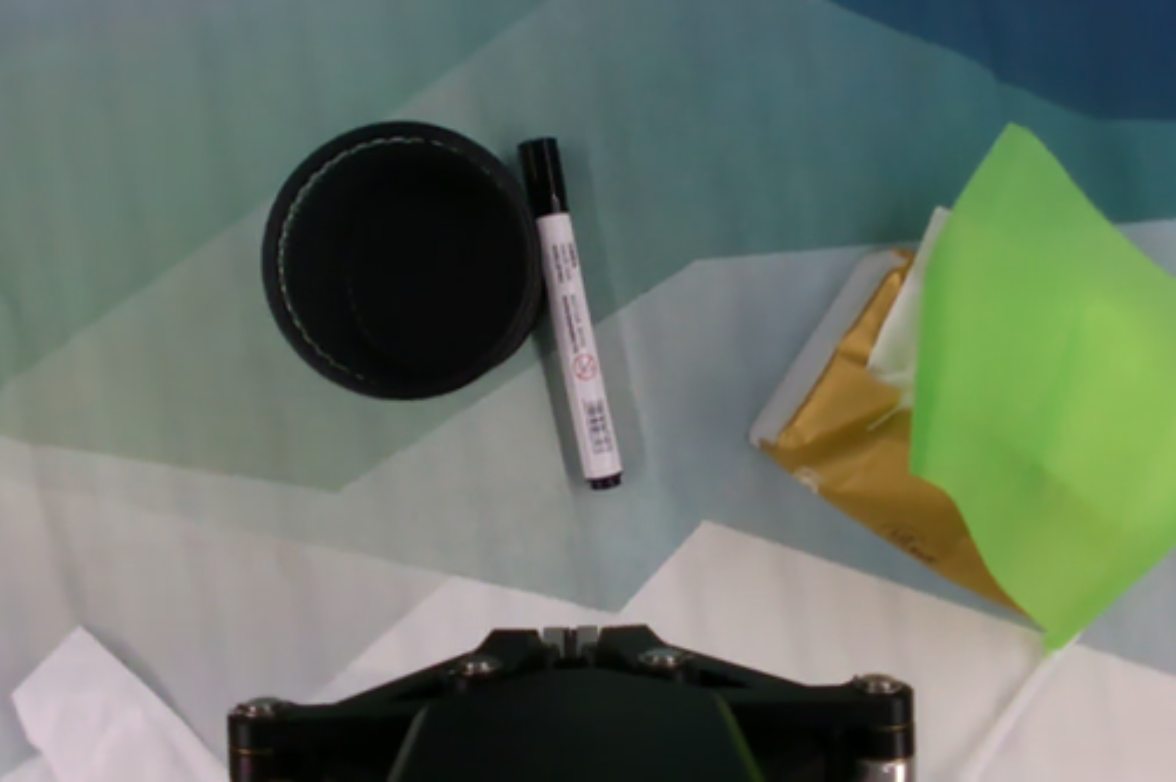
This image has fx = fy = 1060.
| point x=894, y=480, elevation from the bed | 5.2 centimetres |
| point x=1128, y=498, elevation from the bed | 6.0 centimetres |
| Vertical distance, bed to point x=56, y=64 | 0.0 centimetres |
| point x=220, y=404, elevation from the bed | 0.0 centimetres |
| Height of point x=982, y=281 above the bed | 6.5 centimetres |
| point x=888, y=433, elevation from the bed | 5.7 centimetres |
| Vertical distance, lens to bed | 43.7 centimetres |
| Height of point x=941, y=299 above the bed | 6.6 centimetres |
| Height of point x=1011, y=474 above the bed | 7.2 centimetres |
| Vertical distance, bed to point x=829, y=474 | 4.8 centimetres |
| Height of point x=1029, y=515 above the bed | 6.9 centimetres |
